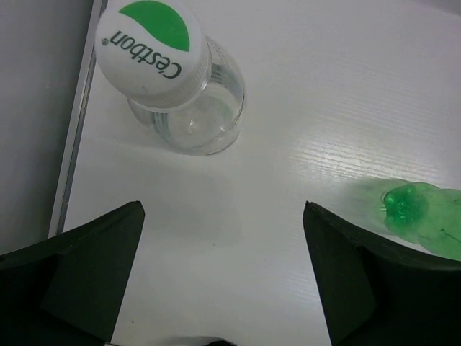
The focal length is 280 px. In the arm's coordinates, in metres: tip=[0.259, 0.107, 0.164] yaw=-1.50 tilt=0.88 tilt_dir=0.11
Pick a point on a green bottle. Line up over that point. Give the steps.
Green bottle: at (423, 212)
Where the gripper would land: (232, 191)
Gap right in the picture ≈ 0.161 m
Gap up in the picture ≈ -0.014 m
Picture right, in the arm's axes = (cos(yaw), sin(yaw)) = (cos(-1.50), sin(-1.50)) = (0.071, -0.997)
Picture up, in the arm's axes = (-sin(yaw), cos(yaw)) = (0.997, 0.071)
Move = gap right × picture right + gap up × picture up = 0.161 × (0.071, -0.997) + (-0.014) × (0.997, 0.071) = (-0.003, -0.162) m
Target = tip + move = (0.259, 0.107) + (-0.003, -0.162) = (0.256, -0.055) m
Length of the move = √((-0.003)² + (-0.162)²) = 0.162 m
Lined up already (within 0.02 m)? 0.162 ≥ 0.02, so no
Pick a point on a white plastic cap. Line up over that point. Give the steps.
White plastic cap: at (153, 52)
Where the gripper would land: (232, 191)
Gap right in the picture ≈ -0.011 m
Gap up in the picture ≈ 0.051 m
Picture right, in the arm's axes = (cos(yaw), sin(yaw)) = (cos(-1.50), sin(-1.50)) = (0.071, -0.997)
Picture up, in the arm's axes = (-sin(yaw), cos(yaw)) = (0.997, 0.071)
Move = gap right × picture right + gap up × picture up = -0.011 × (0.071, -0.997) + 0.051 × (0.997, 0.071) = (0.050, 0.015) m
Target = tip + move = (0.259, 0.107) + (0.050, 0.015) = (0.309, 0.122) m
Length of the move = √(0.050² + 0.015²) = 0.052 m
Lined up already (within 0.02 m)? 0.052 ≥ 0.02, so no
